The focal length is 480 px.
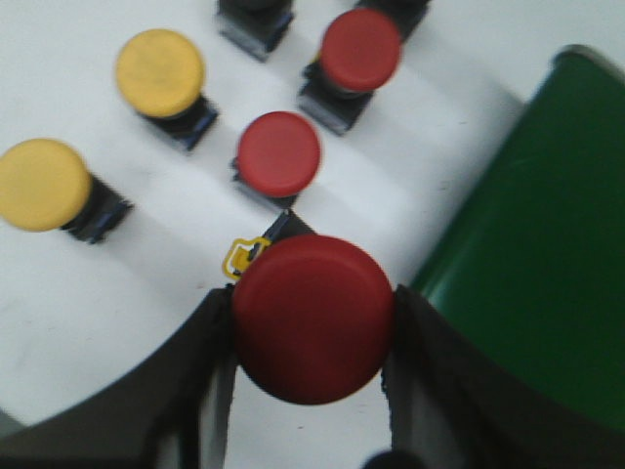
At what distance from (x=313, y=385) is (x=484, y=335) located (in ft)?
0.43

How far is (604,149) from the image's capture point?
23.5 cm

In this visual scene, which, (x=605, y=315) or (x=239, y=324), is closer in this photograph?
(x=239, y=324)

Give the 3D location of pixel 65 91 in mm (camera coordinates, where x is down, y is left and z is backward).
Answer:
(-69, 140, -274)

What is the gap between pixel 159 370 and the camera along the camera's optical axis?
0.08 metres

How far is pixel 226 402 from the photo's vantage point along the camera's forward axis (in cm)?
11.1

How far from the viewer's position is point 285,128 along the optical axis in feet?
0.69

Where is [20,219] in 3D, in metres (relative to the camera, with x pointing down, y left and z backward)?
(0.003, 0.118, -0.194)

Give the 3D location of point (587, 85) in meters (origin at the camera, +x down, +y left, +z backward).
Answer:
(-0.062, -0.134, -0.236)

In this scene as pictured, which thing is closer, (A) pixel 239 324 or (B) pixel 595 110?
(A) pixel 239 324

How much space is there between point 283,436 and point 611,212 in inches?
8.13

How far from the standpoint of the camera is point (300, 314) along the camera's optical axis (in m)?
0.11

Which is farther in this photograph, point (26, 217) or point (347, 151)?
point (347, 151)

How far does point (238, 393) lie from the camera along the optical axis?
269 millimetres

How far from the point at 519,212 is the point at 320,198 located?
4.34 inches

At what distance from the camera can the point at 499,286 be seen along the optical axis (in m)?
0.22

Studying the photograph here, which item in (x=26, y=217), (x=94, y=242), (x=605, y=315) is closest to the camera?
(x=26, y=217)

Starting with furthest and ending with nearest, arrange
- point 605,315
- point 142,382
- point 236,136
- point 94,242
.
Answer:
1. point 236,136
2. point 94,242
3. point 605,315
4. point 142,382

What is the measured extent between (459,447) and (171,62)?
18.8 cm

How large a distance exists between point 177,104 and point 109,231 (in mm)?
99

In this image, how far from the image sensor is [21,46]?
273mm

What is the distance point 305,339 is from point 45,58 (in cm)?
25.0

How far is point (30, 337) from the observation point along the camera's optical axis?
0.26 meters
